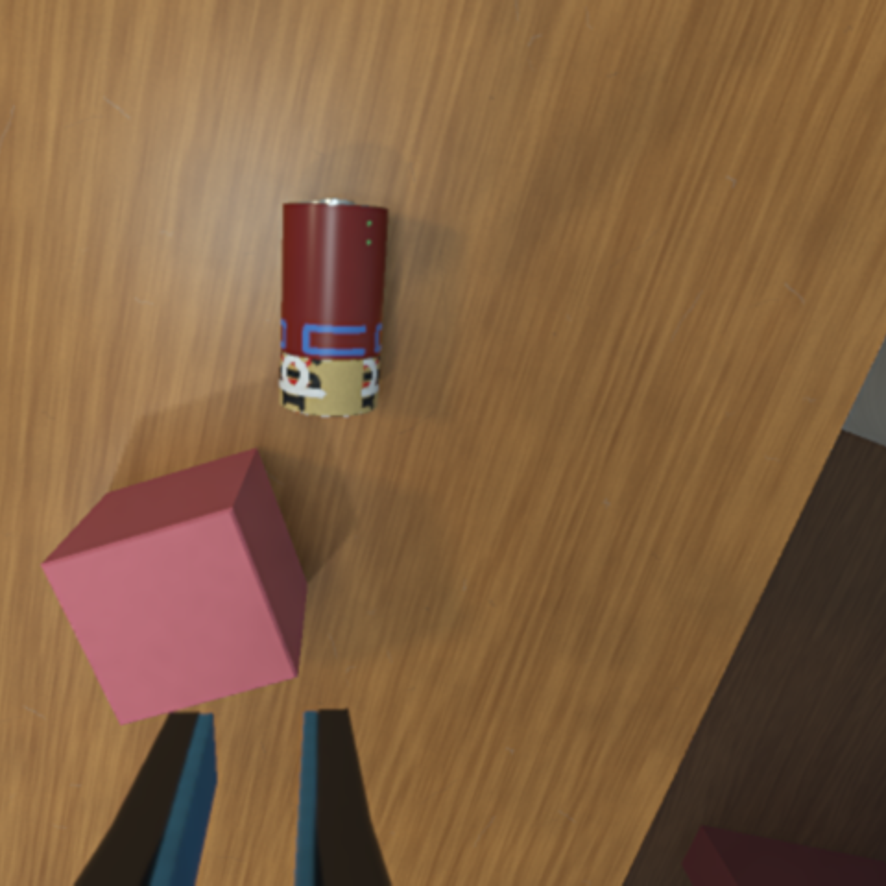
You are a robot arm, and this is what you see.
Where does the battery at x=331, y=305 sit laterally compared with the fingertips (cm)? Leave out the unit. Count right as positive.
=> 1.0
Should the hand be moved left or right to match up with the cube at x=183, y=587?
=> left
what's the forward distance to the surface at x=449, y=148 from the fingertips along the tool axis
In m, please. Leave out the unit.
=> 0.107
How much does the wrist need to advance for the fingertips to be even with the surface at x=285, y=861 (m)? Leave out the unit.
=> 0.115
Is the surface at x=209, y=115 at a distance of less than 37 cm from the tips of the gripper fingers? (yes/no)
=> yes
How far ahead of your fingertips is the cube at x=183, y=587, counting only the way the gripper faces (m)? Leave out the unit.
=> 0.065
